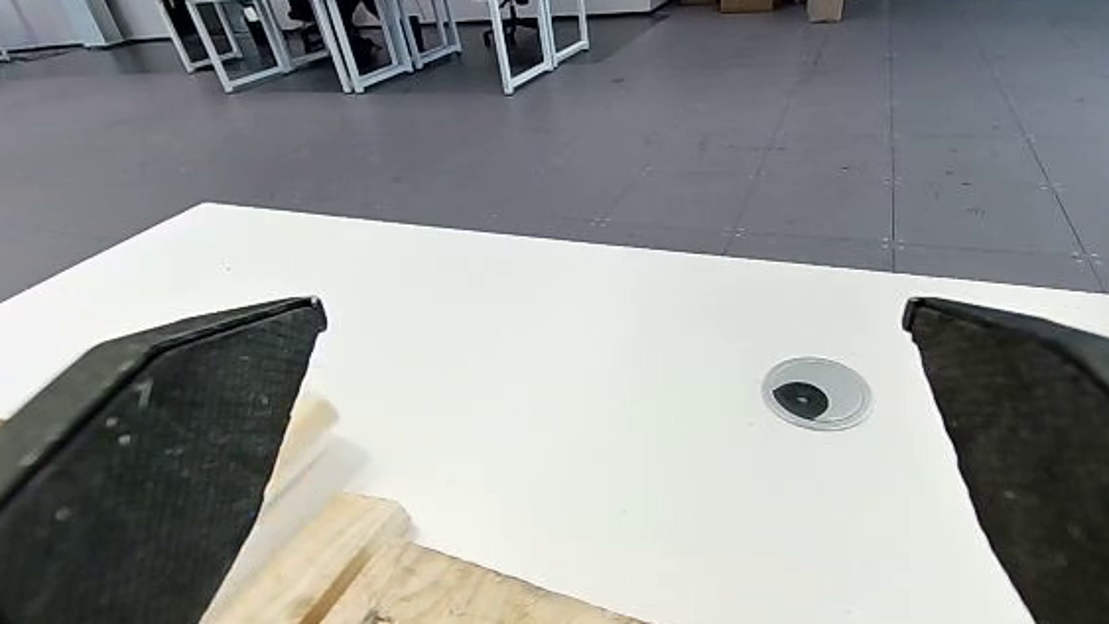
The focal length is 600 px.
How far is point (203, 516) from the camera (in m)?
0.073
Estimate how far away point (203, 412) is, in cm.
7.4
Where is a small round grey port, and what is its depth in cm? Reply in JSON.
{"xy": [808, 390], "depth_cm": 34.0}
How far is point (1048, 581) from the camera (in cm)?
6.6
